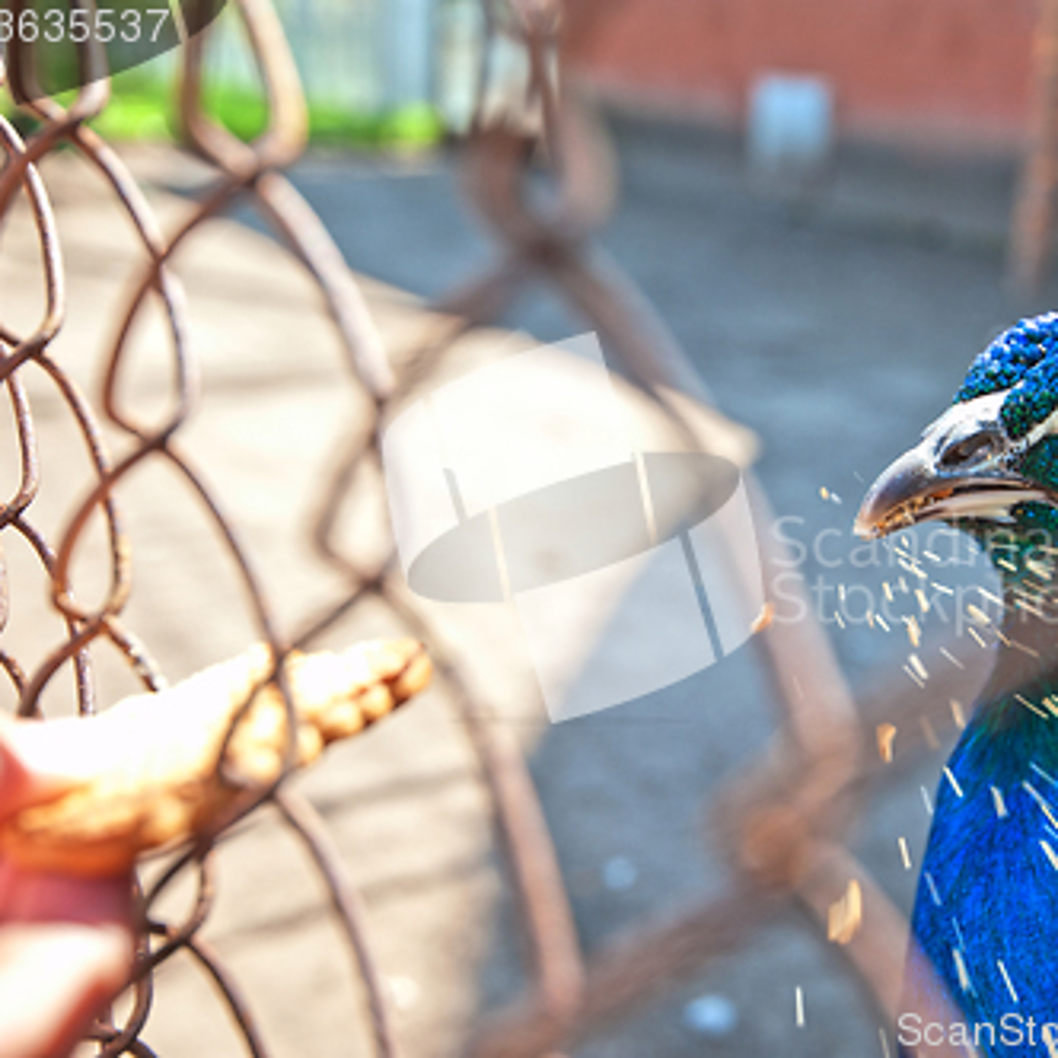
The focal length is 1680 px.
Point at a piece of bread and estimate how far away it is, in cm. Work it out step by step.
Pixel: (192, 744)
Endpoints: (4, 855), (419, 645)
Apparent span = sqrt((419 - 4)**2 + (855 - 645)**2) = 465 px
Real span ~ 7.5 cm
Depth = focal length * real span / apparent span = 1680 * 7.5 / 465 = 27.1 cm
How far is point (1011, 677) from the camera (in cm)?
33.6
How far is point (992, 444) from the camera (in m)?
0.289
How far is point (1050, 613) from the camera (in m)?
0.325
